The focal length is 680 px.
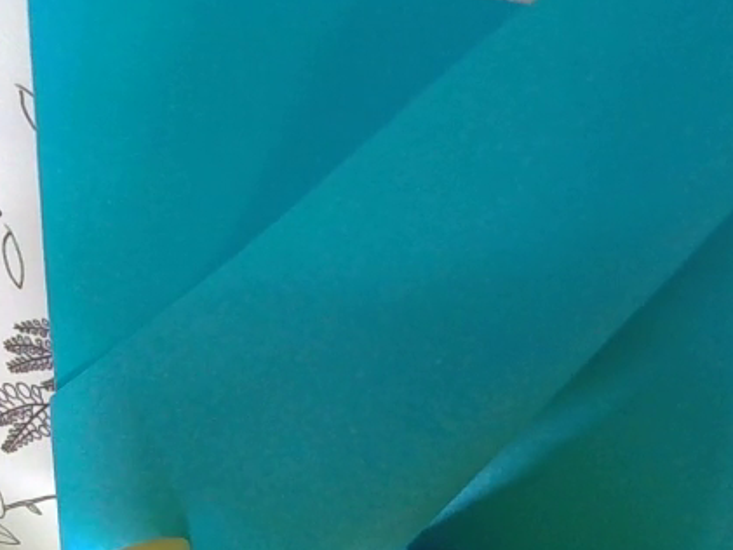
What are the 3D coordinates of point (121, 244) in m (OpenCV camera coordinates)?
(-0.028, -0.004, 0.077)

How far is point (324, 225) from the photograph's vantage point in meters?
0.069

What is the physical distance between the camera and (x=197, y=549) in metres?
0.087

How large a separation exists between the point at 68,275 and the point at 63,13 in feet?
0.100

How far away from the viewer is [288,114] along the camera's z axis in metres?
0.067

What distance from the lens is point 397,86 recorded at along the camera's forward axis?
63 mm

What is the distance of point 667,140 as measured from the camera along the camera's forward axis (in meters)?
0.059

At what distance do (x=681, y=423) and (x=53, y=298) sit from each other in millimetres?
74

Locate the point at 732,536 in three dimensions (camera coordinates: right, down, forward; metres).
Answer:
(0.038, 0.027, 0.072)

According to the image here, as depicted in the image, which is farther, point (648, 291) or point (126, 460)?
point (126, 460)

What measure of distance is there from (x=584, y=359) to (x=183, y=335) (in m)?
0.044

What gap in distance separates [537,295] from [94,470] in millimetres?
63

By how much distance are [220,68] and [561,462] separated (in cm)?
5.4

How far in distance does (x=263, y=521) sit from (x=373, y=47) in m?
0.057

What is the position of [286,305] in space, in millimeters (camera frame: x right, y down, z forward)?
(-9, 3, 73)

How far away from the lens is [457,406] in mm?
72

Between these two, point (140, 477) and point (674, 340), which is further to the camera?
point (140, 477)

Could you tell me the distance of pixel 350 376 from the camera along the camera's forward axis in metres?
0.073

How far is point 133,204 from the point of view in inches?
2.94

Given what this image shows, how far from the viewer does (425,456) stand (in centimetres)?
7.5

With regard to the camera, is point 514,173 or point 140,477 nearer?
point 514,173
